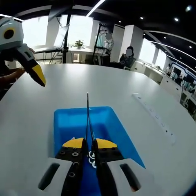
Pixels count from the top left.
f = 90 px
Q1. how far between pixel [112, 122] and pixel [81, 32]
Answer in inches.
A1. 162.2 inches

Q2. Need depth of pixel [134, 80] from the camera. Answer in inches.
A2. 23.4 inches

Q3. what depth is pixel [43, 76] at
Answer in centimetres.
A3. 14.1 centimetres

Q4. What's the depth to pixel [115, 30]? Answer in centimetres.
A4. 321.9 centimetres

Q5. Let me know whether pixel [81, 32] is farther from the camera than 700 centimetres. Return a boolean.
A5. false

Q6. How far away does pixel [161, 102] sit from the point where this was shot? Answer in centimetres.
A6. 40.7 centimetres

